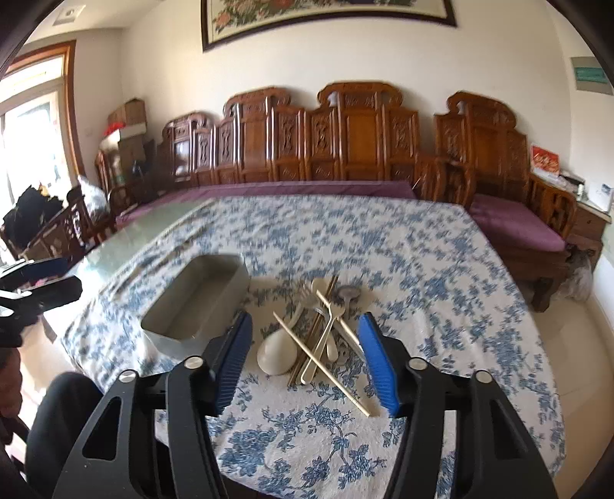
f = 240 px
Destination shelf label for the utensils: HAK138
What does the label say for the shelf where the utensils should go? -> The utensils should go to the shelf labelled HAK138.
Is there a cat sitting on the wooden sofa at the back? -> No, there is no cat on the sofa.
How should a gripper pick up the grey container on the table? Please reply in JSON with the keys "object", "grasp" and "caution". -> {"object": "grey container", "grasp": "pinch one side wall at the rim", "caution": "keep it level and avoid dragging the tablecloth"}
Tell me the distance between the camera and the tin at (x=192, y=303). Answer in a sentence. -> The scene depth at the tin at (x=192, y=303) is 40.2 centimetres.
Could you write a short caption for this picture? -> A robot gripper faces a pile of utensils and a container on a floral-covered table in a living room.
